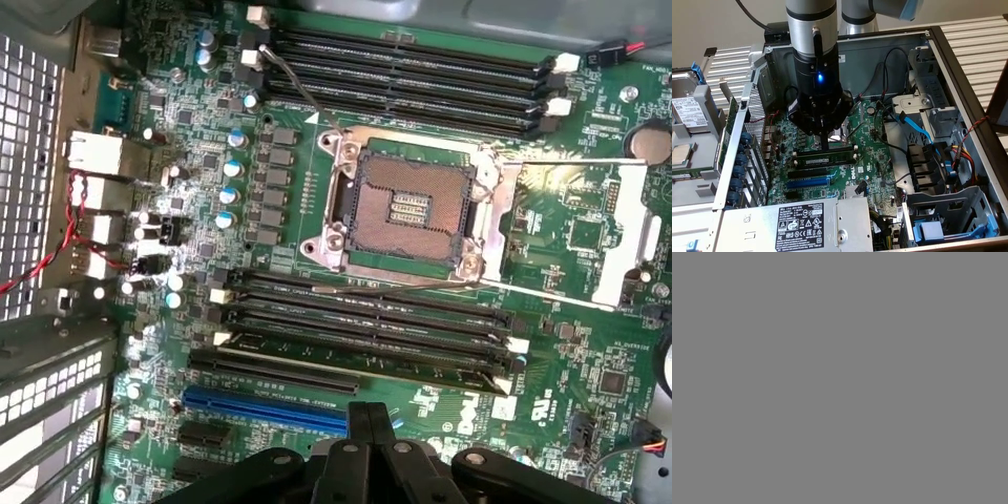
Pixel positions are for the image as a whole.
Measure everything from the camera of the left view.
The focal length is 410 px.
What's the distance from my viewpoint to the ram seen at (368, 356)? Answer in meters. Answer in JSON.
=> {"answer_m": 0.210}
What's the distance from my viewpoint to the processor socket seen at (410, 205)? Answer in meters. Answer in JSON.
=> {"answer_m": 0.214}
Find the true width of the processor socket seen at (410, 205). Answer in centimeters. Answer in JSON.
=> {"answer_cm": 5.7}
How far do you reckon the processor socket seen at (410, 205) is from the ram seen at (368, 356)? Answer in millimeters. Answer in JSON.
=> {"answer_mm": 80}
